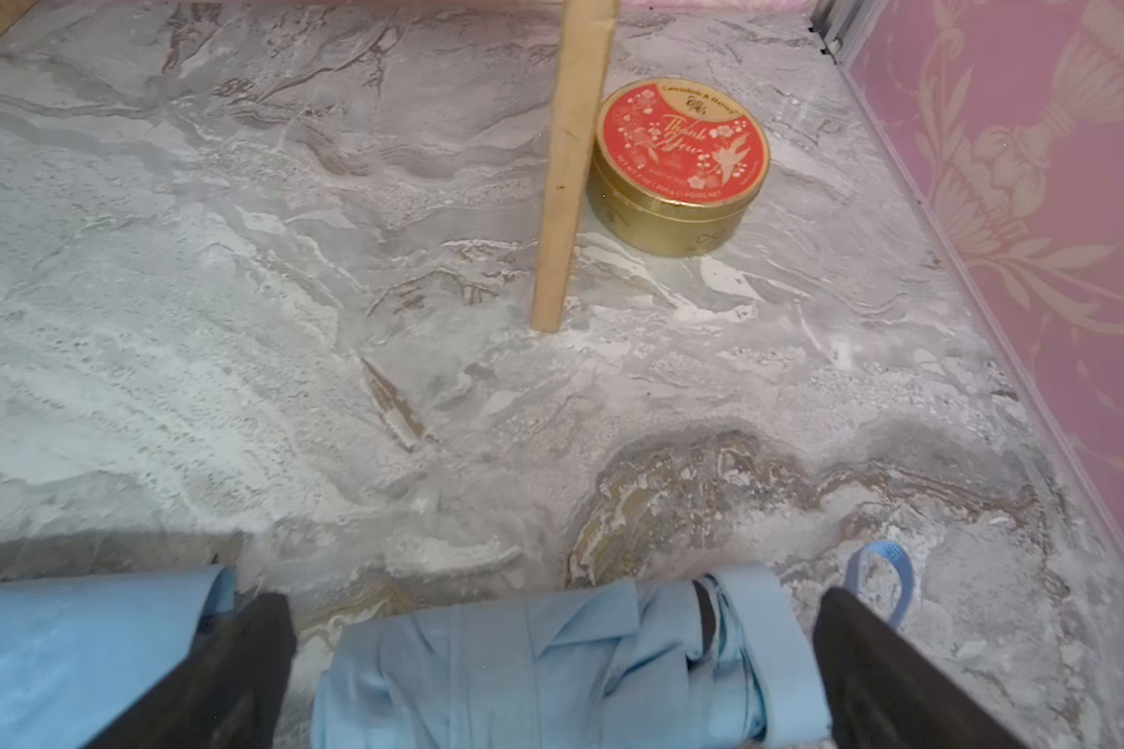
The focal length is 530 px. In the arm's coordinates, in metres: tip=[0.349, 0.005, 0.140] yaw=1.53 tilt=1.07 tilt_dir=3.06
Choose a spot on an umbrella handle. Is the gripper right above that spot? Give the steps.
Umbrella handle: at (889, 550)
Spot straight below the gripper: (525, 662)
Offset right in the image ≈ 0.151 m
Offset up in the image ≈ 0.042 m
Image right, in the arm's axes = (cos(yaw), sin(yaw)) = (cos(1.53), sin(1.53)) = (0.041, 0.999)
Image up, in the arm's axes = (-sin(yaw), cos(yaw)) = (-0.999, 0.041)
Move = offset right × image right + offset up × image up = 0.151 × (0.041, 0.999) + 0.042 × (-0.999, 0.041) = (-0.036, 0.153) m
Goal = tip + move = (0.349, 0.005) + (-0.036, 0.153) = (0.313, 0.158) m
Length of the move = √((-0.036)² + 0.153²) = 0.157 m
Lined up (within 0.02 m)? 0.157 ≥ 0.02, so no
